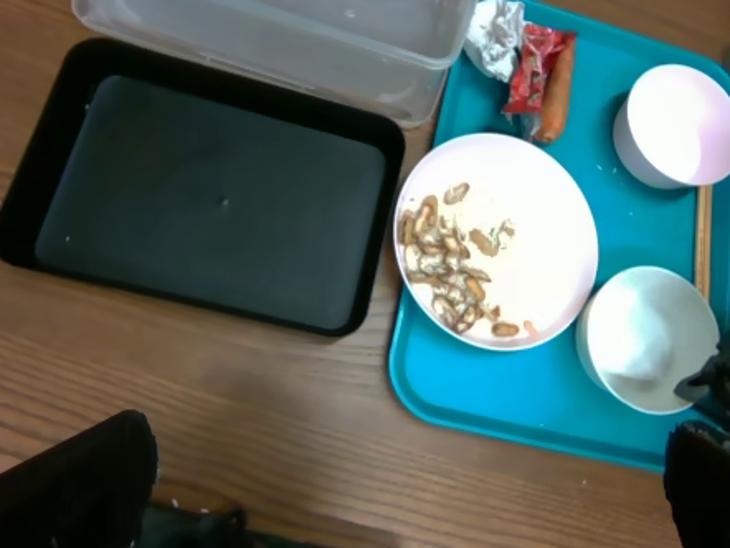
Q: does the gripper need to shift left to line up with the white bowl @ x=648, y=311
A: no
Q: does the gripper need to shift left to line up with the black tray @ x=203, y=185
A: yes
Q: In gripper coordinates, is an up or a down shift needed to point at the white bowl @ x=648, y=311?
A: Shift down.
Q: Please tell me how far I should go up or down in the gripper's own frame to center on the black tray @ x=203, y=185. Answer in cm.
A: You'd move 7.2 cm down.
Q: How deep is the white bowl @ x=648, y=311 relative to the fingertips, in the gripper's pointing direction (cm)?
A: Estimated 34.0 cm.
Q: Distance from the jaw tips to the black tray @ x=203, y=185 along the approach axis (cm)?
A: Roughly 35.0 cm ahead of the tips.
